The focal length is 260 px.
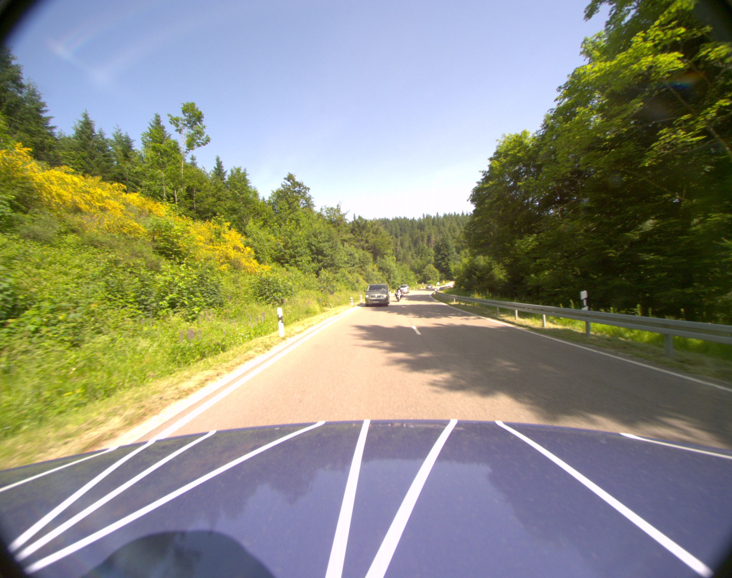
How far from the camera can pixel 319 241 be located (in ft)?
129

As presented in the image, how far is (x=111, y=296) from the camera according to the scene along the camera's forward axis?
344 inches

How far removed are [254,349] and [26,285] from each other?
6.83m

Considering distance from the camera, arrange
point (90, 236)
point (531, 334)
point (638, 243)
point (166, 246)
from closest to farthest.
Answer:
point (531, 334) < point (638, 243) < point (90, 236) < point (166, 246)

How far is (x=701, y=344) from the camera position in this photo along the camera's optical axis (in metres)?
4.54

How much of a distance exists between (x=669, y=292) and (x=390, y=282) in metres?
57.5

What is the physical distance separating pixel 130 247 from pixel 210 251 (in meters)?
9.74

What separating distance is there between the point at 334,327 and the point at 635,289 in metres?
12.4

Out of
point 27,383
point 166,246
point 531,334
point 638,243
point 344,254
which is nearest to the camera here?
point 27,383

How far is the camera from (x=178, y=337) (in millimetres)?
7427

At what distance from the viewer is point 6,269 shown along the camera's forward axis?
19.7 feet

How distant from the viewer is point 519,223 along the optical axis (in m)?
25.2

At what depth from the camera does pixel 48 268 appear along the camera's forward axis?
900cm

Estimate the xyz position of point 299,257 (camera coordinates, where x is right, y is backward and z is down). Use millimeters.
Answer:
(-9973, -37544, -4983)

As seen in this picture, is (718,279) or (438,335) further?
(718,279)

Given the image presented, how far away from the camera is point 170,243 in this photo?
50.2 feet

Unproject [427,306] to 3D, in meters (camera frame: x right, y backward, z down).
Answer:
(4.90, -21.00, 1.23)

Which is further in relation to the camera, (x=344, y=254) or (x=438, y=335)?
(x=344, y=254)

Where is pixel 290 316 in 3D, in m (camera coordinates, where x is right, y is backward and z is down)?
(-4.46, -14.91, 1.42)

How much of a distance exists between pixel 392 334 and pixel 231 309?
26.4 feet

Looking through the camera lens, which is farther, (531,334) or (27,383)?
(531,334)

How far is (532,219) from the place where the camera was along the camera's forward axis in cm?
2359

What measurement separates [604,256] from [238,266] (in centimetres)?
2430
